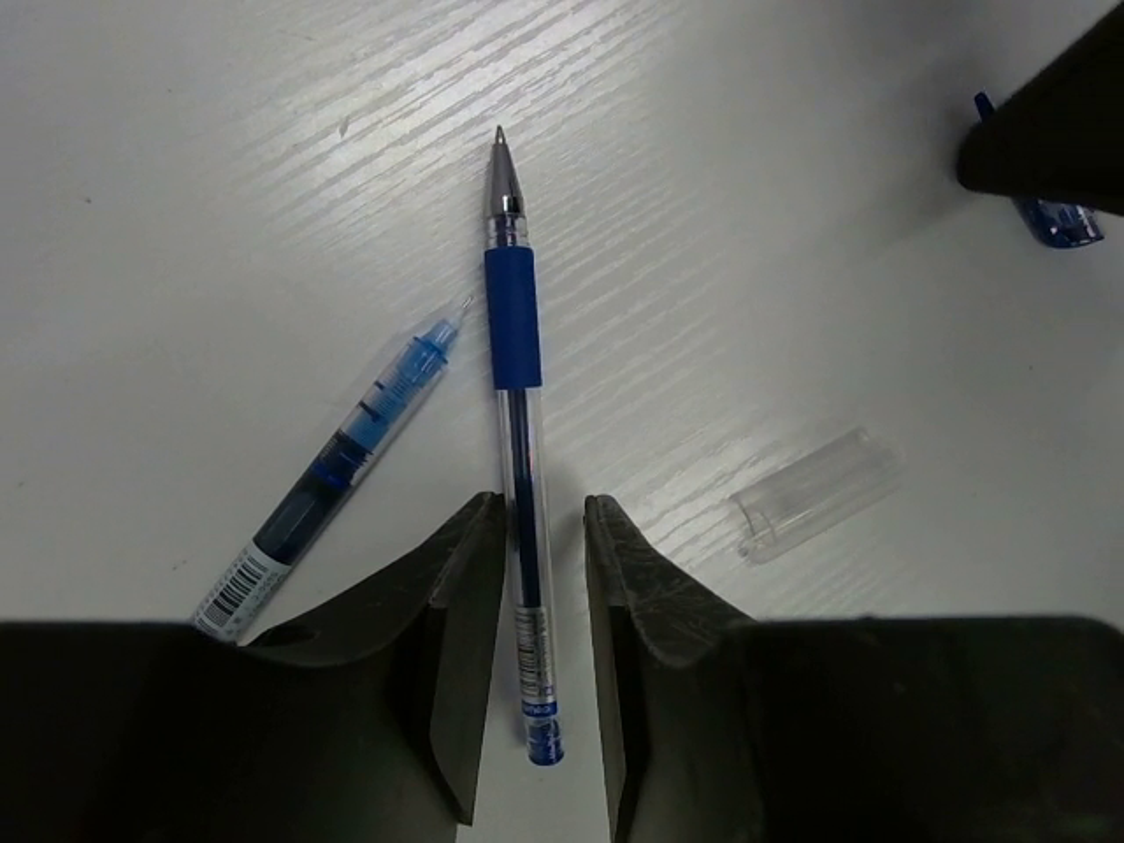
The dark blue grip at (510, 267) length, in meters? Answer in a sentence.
The real-world length of the dark blue grip at (510, 267) comes to approximately 0.029 m.
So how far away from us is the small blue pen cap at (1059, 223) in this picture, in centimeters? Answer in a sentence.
From the viewpoint of this photo, the small blue pen cap at (1059, 223) is 17.5 cm away.
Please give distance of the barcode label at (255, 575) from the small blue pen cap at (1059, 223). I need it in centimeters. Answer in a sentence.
The straight-line distance between the barcode label at (255, 575) and the small blue pen cap at (1059, 223) is 20.9 cm.
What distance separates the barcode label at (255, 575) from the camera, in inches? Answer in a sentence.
The camera is separated from the barcode label at (255, 575) by 5.3 in.
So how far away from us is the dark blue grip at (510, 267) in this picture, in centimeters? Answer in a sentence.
Relative to the camera, the dark blue grip at (510, 267) sits at a depth of 14.1 cm.
